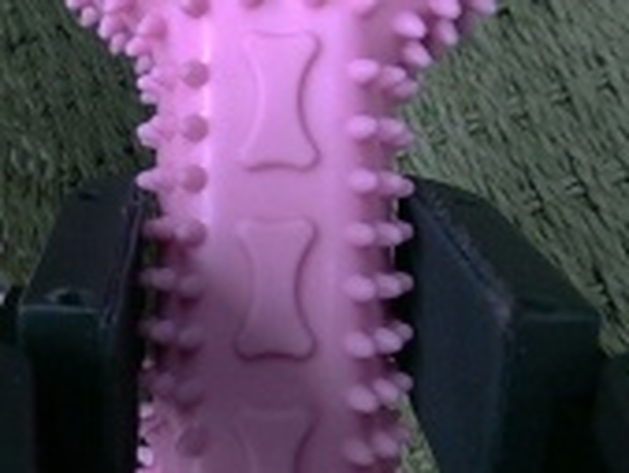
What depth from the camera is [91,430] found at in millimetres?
68

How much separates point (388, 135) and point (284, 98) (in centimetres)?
1.1

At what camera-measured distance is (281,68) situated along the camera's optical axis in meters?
0.08

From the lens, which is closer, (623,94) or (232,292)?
(232,292)

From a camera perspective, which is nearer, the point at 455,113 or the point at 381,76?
the point at 381,76

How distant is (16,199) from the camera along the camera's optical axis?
0.18m

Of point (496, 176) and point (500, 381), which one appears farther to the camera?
point (496, 176)

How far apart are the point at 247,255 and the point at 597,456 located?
0.03 m

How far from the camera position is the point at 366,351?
77mm

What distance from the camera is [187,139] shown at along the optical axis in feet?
0.25

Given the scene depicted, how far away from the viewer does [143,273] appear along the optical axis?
7.9 cm

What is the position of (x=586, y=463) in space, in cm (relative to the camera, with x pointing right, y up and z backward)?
(2.2, -1.9, -7.2)

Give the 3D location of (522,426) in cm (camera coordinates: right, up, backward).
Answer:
(1.7, -1.6, -7.3)

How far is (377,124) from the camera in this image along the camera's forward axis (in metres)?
0.08

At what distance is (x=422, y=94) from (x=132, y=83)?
80 mm

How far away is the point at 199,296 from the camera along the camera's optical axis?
3.01 inches

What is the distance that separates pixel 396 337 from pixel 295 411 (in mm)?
12

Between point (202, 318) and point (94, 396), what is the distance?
14 millimetres

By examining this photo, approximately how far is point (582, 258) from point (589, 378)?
145 millimetres

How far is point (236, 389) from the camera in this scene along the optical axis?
0.08m

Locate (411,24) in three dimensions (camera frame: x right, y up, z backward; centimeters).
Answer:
(0.9, 2.1, -7.9)
